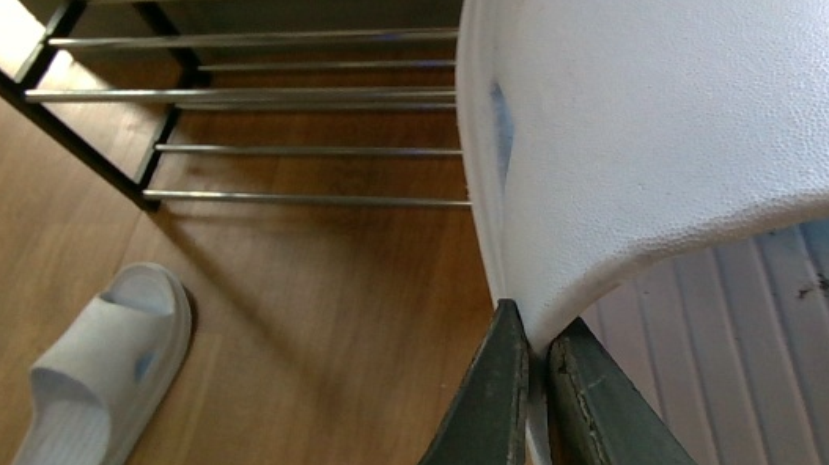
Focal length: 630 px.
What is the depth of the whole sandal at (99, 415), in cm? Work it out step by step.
Physical size ~ 11.3 cm
Endpoints: (30, 375), (139, 439)
Size in the image = sqrt((139 - 30)**2 + (439 - 375)**2) = 126 px
Distance = focal length * physical size / size in the image = 630 * 11.3 / 126 = 56.5 cm
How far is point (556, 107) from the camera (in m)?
0.095
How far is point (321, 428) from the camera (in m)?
0.546
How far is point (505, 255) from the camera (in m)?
0.097
